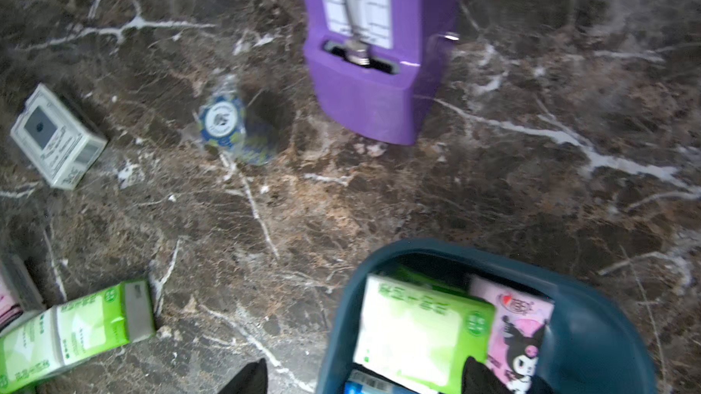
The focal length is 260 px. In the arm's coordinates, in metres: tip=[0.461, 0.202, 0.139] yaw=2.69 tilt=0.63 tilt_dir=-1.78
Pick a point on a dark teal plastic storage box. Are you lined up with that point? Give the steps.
Dark teal plastic storage box: pixel (596, 369)
Going straight down, the gripper lands at: (380, 333)
Error right in the picture ≈ 0.122 m
Error up in the picture ≈ -0.018 m
Picture right, in the arm's axes = (cos(yaw), sin(yaw)) = (cos(2.69), sin(2.69)) = (-0.900, 0.436)
Picture up, in the arm's axes = (-sin(yaw), cos(yaw)) = (-0.436, -0.900)
Move = error right × picture right + error up × picture up = 0.122 × (-0.900, 0.436) + (-0.018) × (-0.436, -0.900) = (-0.102, 0.069) m
Target = tip + move = (0.461, 0.202) + (-0.102, 0.069) = (0.359, 0.271) m
Length of the move = √((-0.102)² + 0.069²) = 0.123 m
Lined up (within 0.02 m)? 0.123 ≥ 0.02, so no
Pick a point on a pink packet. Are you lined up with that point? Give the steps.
Pink packet: pixel (522, 310)
Going straight down, the gripper lands at: (380, 333)
Error right in the picture ≈ 0.088 m
Error up in the picture ≈ 0.011 m
Picture right, in the arm's axes = (cos(yaw), sin(yaw)) = (cos(2.69), sin(2.69)) = (-0.900, 0.436)
Picture up, in the arm's axes = (-sin(yaw), cos(yaw)) = (-0.436, -0.900)
Move = error right × picture right + error up × picture up = 0.088 × (-0.900, 0.436) + 0.011 × (-0.436, -0.900) = (-0.084, 0.028) m
Target = tip + move = (0.461, 0.202) + (-0.084, 0.028) = (0.377, 0.230) m
Length of the move = √((-0.084)² + 0.028²) = 0.089 m
Lined up (within 0.02 m)? 0.089 ≥ 0.02, so no
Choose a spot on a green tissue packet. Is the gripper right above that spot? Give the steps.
Green tissue packet: pixel (424, 329)
Going straight down, the gripper lands at: (380, 333)
Error right in the picture ≈ 0.025 m
Error up in the picture ≈ 0.003 m
Picture right, in the arm's axes = (cos(yaw), sin(yaw)) = (cos(2.69), sin(2.69)) = (-0.900, 0.436)
Picture up, in the arm's axes = (-sin(yaw), cos(yaw)) = (-0.436, -0.900)
Move = error right × picture right + error up × picture up = 0.025 × (-0.900, 0.436) + 0.003 × (-0.436, -0.900) = (-0.024, 0.008) m
Target = tip + move = (0.461, 0.202) + (-0.024, 0.008) = (0.437, 0.210) m
Length of the move = √((-0.024)² + 0.008²) = 0.025 m
Lined up (within 0.02 m)? 0.025 ≥ 0.02, so no
